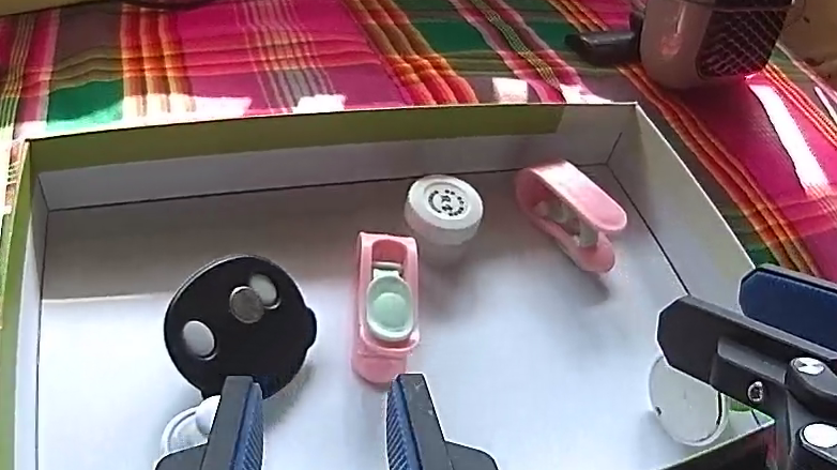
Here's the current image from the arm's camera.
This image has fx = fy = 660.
- If this picture were rotated 180 degrees, would the black disc at (239,322) end up to the left or right of the mint insert at (386,309)?
[1] left
[2] right
- [2]
- If a divider is placed between the black disc at (239,322) and the mint insert at (386,309), on which side of it in the image does the black disc at (239,322) end up, right or left?
[1] left
[2] right
- [1]
- If someone viewed this photo upside down, would the black disc at (239,322) look lower than the white cap at (442,208) to them?
[1] yes
[2] no
- [2]
- Which way does the pink clip at (571,215) slide in the picture if it's pulled away from the white cap at (442,208), left or right?
[1] right
[2] left
- [1]
